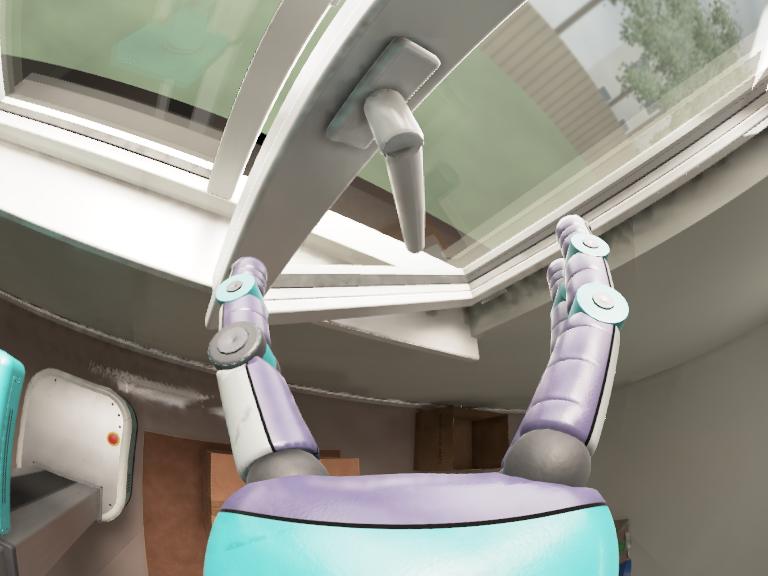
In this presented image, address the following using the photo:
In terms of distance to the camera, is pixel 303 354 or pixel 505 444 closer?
pixel 303 354

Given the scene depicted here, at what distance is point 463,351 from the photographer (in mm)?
778

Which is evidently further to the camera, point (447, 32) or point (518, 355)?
point (518, 355)

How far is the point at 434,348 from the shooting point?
72.3 centimetres

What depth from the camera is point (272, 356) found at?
0.089 m

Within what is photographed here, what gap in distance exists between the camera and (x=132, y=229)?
0.420 meters

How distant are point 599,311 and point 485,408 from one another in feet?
7.065

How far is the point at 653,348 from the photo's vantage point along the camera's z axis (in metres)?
1.051

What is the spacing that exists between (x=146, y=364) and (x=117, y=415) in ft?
1.139

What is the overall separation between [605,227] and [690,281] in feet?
1.307

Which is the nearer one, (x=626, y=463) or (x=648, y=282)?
(x=648, y=282)

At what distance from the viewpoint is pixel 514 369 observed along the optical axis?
1131 millimetres

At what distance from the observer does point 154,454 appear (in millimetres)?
910

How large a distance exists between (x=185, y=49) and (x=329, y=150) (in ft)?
7.584

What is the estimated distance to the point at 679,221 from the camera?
0.418m

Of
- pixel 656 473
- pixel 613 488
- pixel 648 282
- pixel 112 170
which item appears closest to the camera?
pixel 112 170

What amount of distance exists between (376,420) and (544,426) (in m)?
1.681

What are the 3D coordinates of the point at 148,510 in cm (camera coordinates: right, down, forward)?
(-90.8, 85.8, 78.3)

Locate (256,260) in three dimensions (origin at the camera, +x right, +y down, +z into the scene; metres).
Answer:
(-0.050, -0.011, 0.120)

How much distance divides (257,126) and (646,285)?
85.4cm

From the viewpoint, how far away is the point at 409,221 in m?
0.189

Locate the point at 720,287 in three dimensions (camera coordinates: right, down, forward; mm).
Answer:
(1026, -2, 589)

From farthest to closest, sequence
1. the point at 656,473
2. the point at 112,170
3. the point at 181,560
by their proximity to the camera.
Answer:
the point at 656,473 → the point at 181,560 → the point at 112,170
